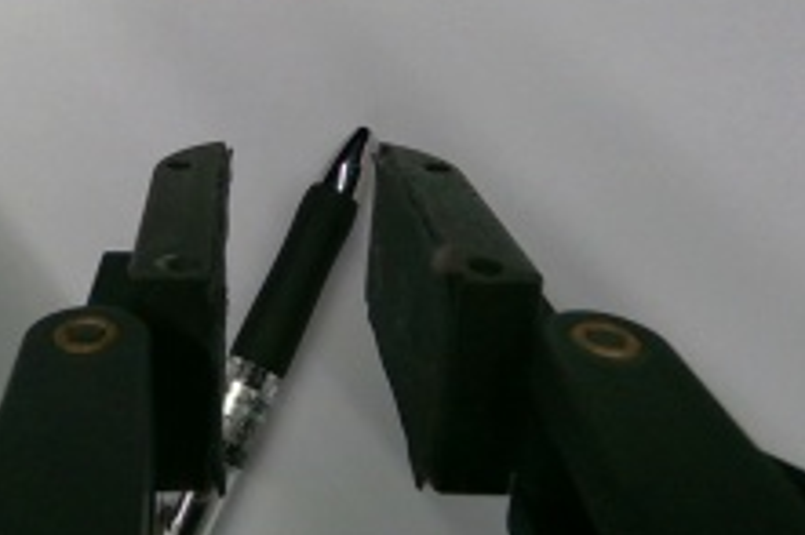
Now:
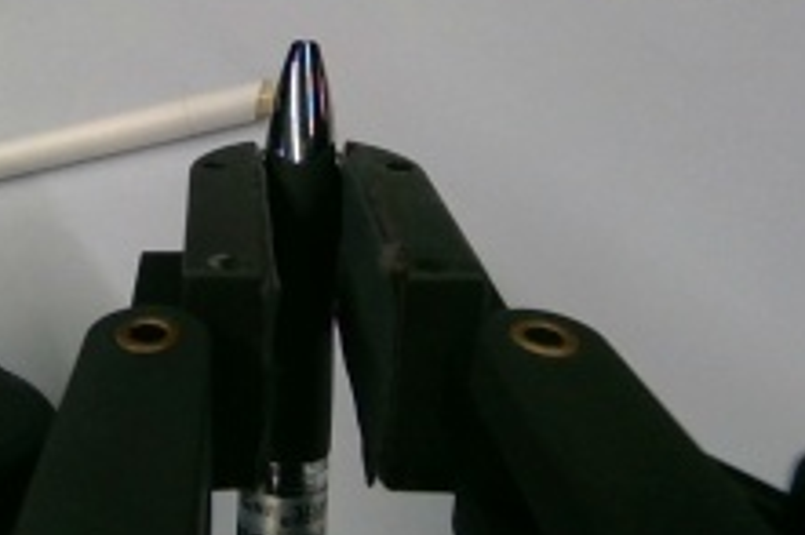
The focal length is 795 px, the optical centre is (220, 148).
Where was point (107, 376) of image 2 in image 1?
on the gripper
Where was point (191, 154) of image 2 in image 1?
out of view
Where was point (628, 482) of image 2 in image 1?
on the gripper
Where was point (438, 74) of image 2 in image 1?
out of view
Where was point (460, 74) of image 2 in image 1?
out of view
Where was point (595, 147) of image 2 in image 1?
out of view
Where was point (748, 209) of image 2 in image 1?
[734, 51]
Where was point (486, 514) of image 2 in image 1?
on the gripper
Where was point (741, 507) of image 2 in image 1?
on the gripper
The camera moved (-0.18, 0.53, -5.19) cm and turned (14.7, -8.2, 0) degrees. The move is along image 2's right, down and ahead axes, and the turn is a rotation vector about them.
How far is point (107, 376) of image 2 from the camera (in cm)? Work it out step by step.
Match in image 1: it moves with the camera, so can't triangulate
Depth ≈ 6.4 cm
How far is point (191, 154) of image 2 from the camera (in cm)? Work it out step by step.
Match in image 1: out of view, so can't triangulate
Depth ≈ 25.5 cm
